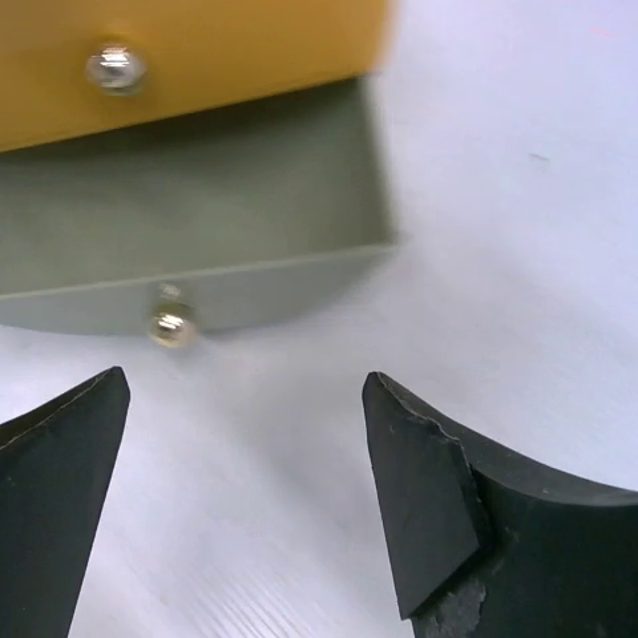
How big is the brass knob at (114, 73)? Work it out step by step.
Physical size ~ 1.9 cm
Endpoints: (102, 90), (132, 51)
Size in the image = sqrt((132 - 102)**2 + (90 - 51)**2) = 49 px
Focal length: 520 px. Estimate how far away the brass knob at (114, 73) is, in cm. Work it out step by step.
Distance from the camera = focal length * physical size / size in the image = 520 * 1.9 / 49 = 20.2 cm
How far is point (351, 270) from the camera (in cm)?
22.7
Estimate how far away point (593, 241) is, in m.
0.288
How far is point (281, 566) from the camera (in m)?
0.263
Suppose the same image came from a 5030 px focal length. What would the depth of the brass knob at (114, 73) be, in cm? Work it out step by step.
Distance from the camera = focal length * physical size / size in the image = 5030 * 1.9 / 49 = 195.0 cm
